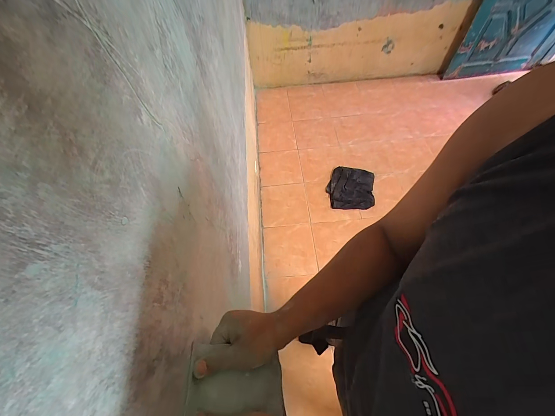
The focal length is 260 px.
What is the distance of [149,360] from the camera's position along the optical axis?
0.705ft

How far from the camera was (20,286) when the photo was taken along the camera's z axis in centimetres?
11.6

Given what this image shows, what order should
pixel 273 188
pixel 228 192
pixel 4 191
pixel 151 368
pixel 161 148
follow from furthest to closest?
pixel 273 188 > pixel 228 192 > pixel 161 148 > pixel 151 368 > pixel 4 191

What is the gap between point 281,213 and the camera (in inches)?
61.75

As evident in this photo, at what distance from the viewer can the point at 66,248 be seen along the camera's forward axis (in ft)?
0.470

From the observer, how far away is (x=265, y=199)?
1.627 meters

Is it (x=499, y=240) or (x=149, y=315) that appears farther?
(x=149, y=315)

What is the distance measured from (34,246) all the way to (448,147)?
35.0 cm

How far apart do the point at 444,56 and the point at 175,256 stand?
2.508 metres

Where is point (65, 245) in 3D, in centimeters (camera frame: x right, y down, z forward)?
(-11.7, 2.1, 14.2)

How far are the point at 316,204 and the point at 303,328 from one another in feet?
4.127

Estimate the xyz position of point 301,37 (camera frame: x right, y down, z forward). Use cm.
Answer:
(18.1, -129.7, 195.6)

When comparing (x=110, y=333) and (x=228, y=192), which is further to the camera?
(x=228, y=192)

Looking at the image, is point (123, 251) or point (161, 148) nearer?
point (123, 251)

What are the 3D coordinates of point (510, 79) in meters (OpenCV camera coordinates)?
(1.790, -0.987, 1.983)

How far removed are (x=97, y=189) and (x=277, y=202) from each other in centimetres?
143.9

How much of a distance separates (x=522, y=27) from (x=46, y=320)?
2687 millimetres

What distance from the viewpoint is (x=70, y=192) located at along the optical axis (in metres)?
0.150

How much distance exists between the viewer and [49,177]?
5.40 inches

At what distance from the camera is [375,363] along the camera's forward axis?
0.949 feet

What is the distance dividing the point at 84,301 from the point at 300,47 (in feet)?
7.687

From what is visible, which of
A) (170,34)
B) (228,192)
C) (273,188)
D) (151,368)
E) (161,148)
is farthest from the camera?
(273,188)

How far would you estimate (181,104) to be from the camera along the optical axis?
36.8cm
